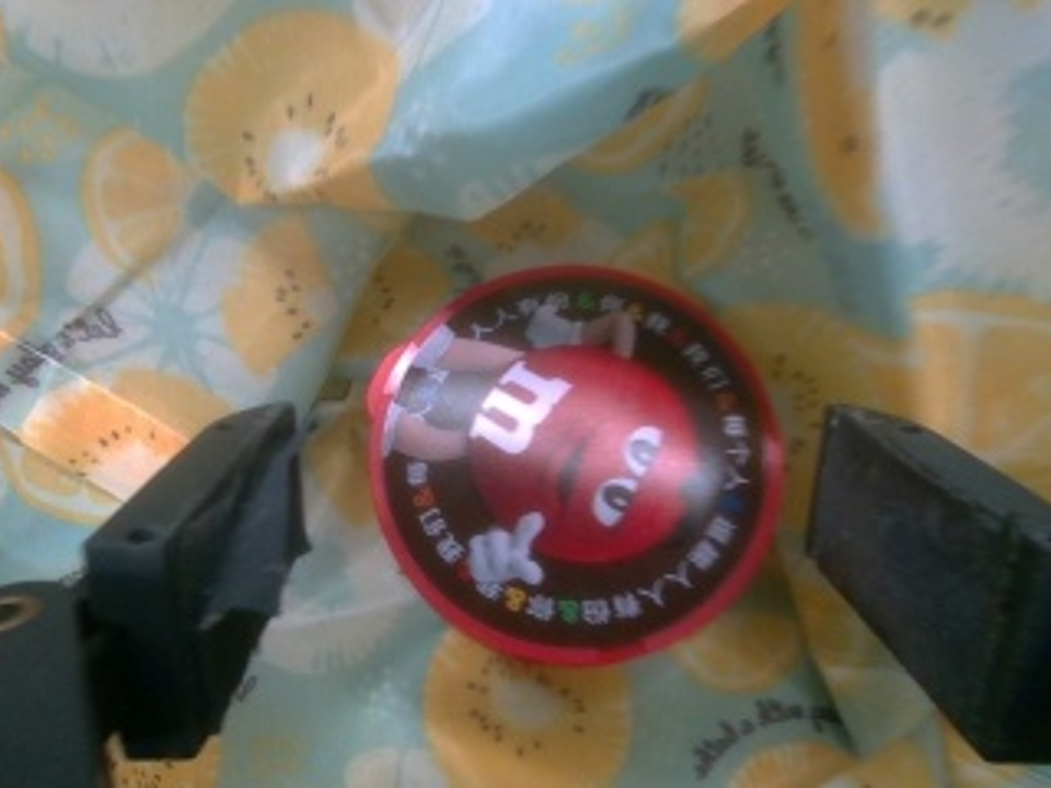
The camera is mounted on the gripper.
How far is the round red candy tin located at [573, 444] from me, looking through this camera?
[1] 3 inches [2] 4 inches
[2]

